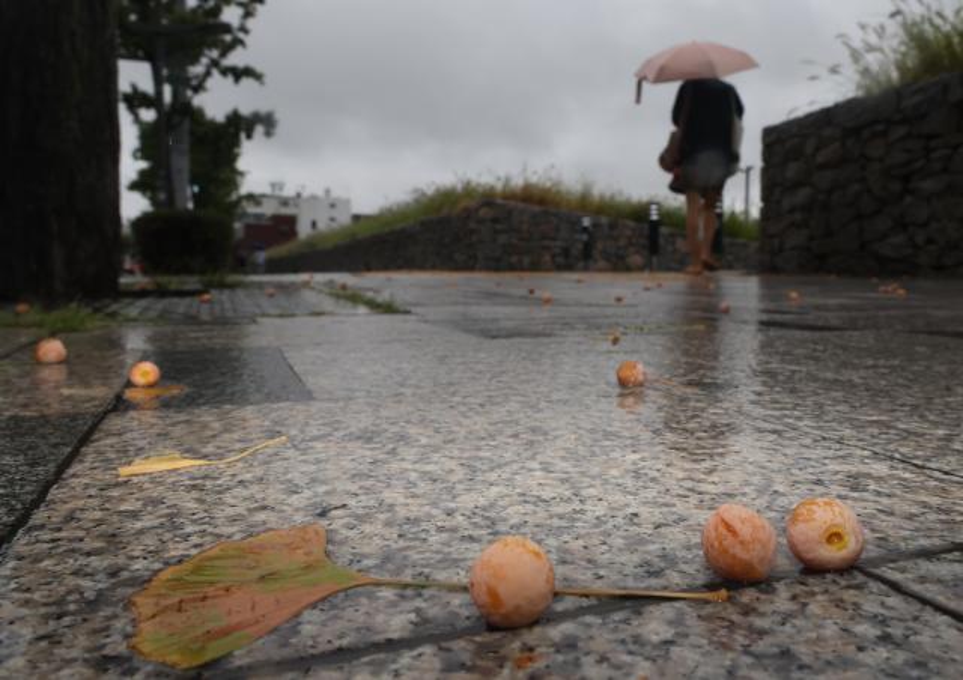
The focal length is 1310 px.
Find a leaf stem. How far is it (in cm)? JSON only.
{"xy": [569, 591], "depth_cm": 33.5}
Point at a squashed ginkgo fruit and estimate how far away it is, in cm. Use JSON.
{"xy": [512, 582], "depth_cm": 32.9}
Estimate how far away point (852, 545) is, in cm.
34.0
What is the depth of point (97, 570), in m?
0.340
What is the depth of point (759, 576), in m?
0.338
